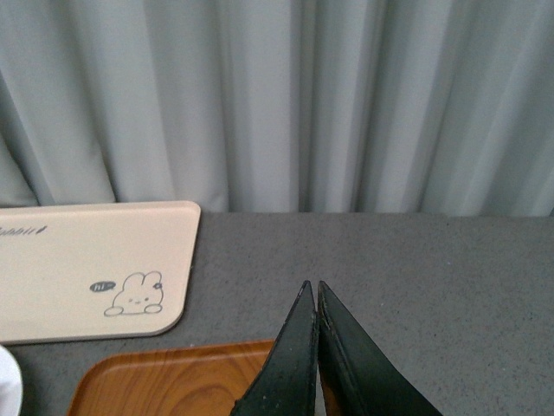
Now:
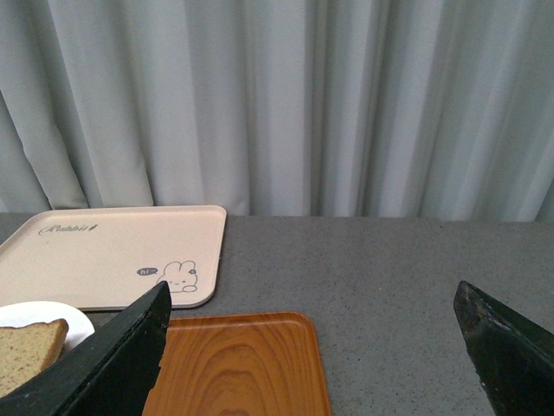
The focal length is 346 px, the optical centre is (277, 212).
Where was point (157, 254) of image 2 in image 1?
[115, 263]
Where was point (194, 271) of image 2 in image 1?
[159, 285]
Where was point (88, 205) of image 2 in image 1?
[37, 202]
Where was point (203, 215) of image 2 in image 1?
[173, 213]
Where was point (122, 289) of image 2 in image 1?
[69, 311]
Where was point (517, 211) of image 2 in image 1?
[531, 204]
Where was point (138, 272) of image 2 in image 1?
[92, 288]
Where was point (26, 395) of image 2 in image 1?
on the gripper
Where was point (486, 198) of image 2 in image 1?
[496, 190]
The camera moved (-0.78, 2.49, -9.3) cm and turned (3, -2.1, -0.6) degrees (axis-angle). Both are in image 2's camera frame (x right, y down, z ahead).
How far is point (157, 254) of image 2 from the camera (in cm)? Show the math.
Same point in image 1: (115, 263)
Lens distortion: small
With the camera's turn undone = (115, 263) rotated by (-3, 2.1, 0.6) degrees = (128, 279)
Shift in x = 128 − 157 = -29 px
Pixels from centre = 128 − 277 = -149 px
Depth = (focal length × move right − pixels from centre × move ahead) ÷ shift = (346 × (-0.78) − (-149) × (-9.3)) ÷ (-29) = (-269.88 − 1385.7) ÷ (-29) = -1655.58 ÷ (-29) = 57.1 cm
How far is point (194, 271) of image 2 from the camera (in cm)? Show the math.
Same point in image 1: (159, 285)
Lens distortion: small
With the camera's turn undone = (159, 285) rotated by (-3, 2.1, 0.6) degrees = (171, 302)
Shift in y = 302 − 271 = 31 px
Pixels from centre = 302 − 212 = 90 px
Depth = (focal length × move down − pixels from centre × move ahead) ÷ shift = (346 × 2.49 − 90 × (-9.3)) ÷ 31 = (861.54 − (-837)) ÷ 31 = 1698.54 ÷ 31 = 54.8 cm
